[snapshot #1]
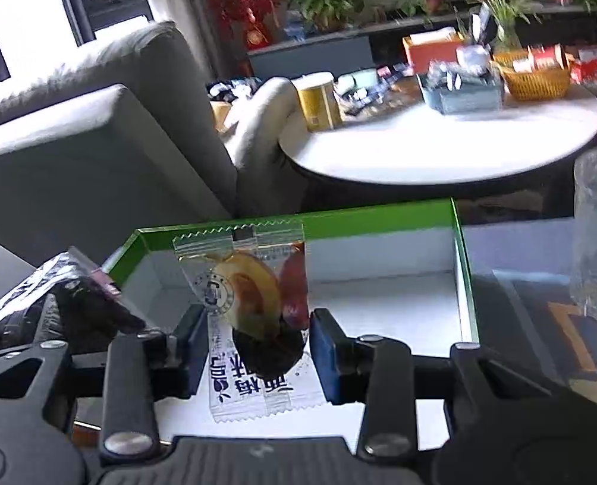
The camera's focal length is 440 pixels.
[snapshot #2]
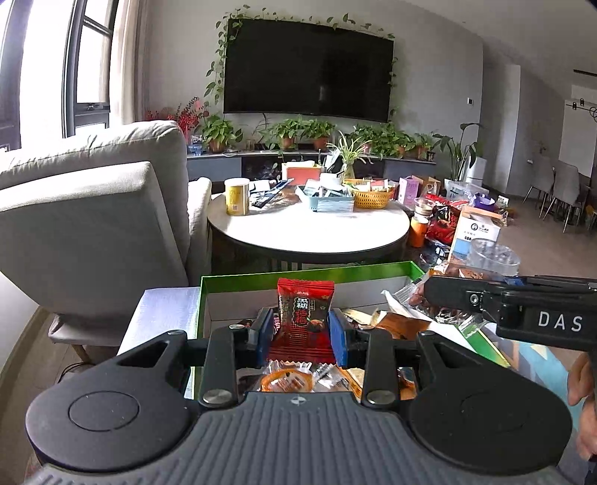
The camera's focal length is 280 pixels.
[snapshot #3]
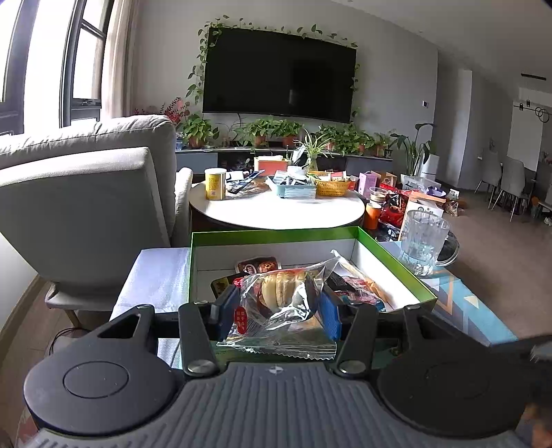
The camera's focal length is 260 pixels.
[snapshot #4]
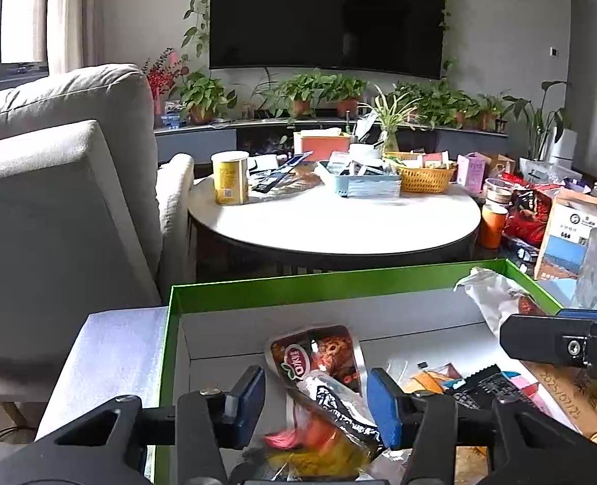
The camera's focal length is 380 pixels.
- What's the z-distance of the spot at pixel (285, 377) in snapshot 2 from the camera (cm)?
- about 19.3 centimetres
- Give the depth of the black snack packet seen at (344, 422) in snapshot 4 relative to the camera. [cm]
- about 19.2 centimetres
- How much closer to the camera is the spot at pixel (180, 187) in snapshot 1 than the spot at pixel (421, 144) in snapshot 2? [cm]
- 188.6 centimetres
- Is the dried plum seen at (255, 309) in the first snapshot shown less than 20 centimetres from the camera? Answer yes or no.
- yes
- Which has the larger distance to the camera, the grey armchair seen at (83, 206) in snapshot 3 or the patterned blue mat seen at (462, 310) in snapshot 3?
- the grey armchair
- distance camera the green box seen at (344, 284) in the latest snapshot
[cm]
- about 27.4 centimetres
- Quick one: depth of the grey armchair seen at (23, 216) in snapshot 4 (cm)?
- about 36.3 centimetres
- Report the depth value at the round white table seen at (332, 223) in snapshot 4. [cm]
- about 77.8 centimetres
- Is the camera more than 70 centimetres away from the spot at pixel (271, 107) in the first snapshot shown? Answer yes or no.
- yes
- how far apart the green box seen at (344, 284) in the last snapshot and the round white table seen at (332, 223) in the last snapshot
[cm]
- about 51.0 centimetres
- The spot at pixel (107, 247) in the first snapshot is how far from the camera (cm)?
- about 80.5 centimetres
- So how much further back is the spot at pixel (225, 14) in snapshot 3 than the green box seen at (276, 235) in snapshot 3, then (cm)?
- about 144.7 centimetres
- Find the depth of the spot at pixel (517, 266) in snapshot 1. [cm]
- about 33.2 centimetres
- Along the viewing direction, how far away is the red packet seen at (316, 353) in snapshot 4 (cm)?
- about 26.4 centimetres
